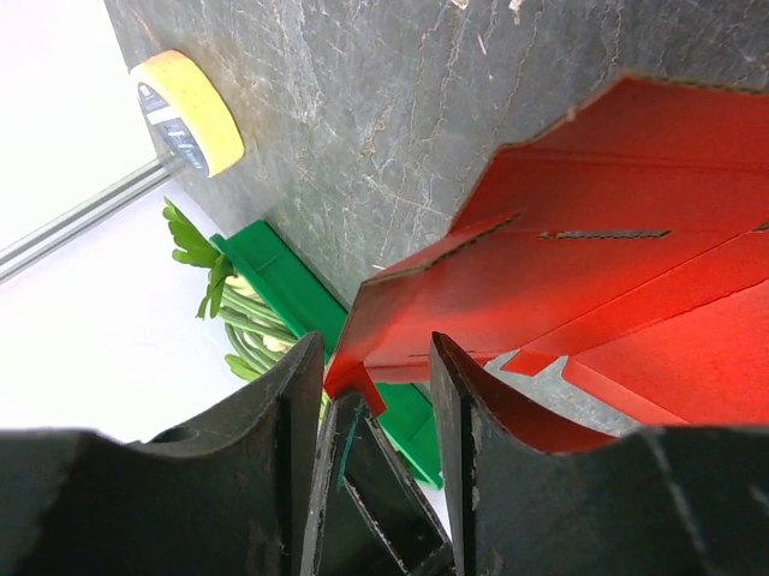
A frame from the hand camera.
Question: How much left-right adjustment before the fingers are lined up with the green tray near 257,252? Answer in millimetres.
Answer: Left by 130 millimetres

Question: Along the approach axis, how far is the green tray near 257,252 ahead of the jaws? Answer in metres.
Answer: 0.277 metres

